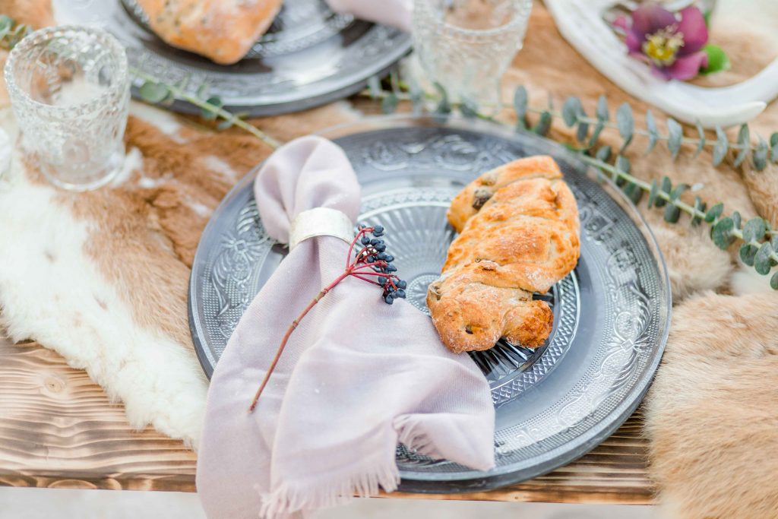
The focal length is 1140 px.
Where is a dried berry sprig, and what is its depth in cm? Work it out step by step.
Pixel: (357, 268)
Edge pixels: (248, 410), (385, 244)
Span in pixels = sqrt((385 - 248)**2 + (410 - 244)**2) = 215 px
Actual span ~ 13.4 cm
Depth = focal length * actual span / span in pixels = 1140 * 13.4 / 215 = 71.1 cm
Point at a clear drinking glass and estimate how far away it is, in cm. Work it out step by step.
Pixel: (71, 103)
Edge pixels: (58, 27), (86, 189)
Span in pixels = sqrt((86 - 58)**2 + (189 - 27)**2) = 164 px
Actual span ~ 11.6 cm
Depth = focal length * actual span / span in pixels = 1140 * 11.6 / 164 = 80.6 cm
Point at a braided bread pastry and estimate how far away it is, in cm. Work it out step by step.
Pixel: (505, 257)
Edge pixels: (467, 350), (545, 157)
Span in pixels = sqrt((545 - 467)**2 + (350 - 157)**2) = 208 px
Actual span ~ 13.0 cm
Depth = focal length * actual span / span in pixels = 1140 * 13.0 / 208 = 71.2 cm
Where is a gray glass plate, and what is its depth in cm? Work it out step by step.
Pixel: (419, 241)
Edge pixels: (232, 191), (656, 365)
Span in pixels = sqrt((656 - 232)**2 + (365 - 191)**2) = 458 px
Actual span ~ 30.2 cm
Depth = focal length * actual span / span in pixels = 1140 * 30.2 / 458 = 75.2 cm
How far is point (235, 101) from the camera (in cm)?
84.8
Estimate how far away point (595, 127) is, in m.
0.846
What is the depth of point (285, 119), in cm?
86.4
